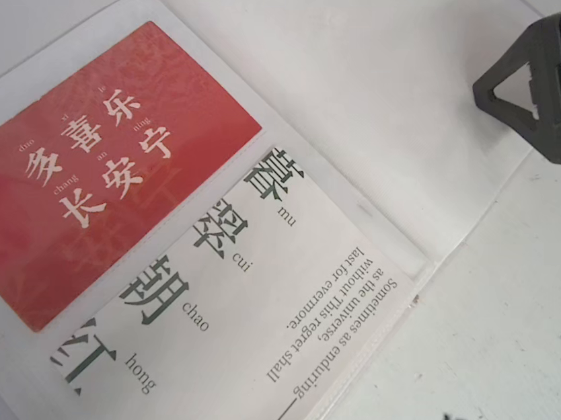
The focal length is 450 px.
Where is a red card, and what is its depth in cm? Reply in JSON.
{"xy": [58, 191], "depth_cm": 24.5}
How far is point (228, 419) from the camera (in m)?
0.21
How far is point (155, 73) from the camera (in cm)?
28.2
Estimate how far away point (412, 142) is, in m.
0.28
